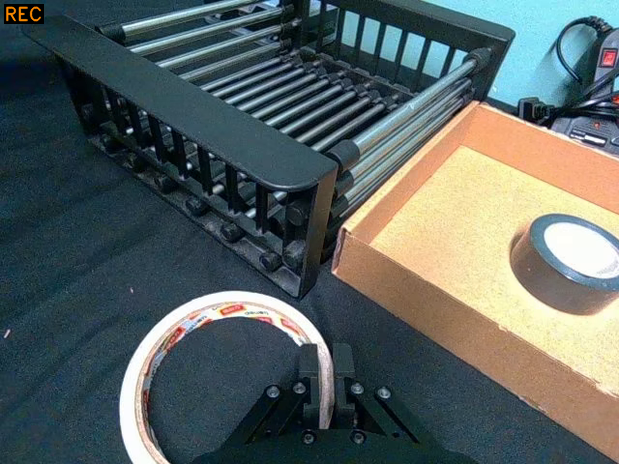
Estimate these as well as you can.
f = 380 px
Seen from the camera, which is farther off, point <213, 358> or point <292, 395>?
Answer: point <213, 358>
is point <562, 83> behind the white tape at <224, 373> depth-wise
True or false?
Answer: true
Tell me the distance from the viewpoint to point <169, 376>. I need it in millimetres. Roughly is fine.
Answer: 175
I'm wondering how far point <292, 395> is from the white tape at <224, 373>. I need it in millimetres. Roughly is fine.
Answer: 42
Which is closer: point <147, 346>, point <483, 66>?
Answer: point <147, 346>
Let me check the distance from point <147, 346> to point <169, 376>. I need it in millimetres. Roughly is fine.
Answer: 17
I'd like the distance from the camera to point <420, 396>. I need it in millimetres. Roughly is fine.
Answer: 179
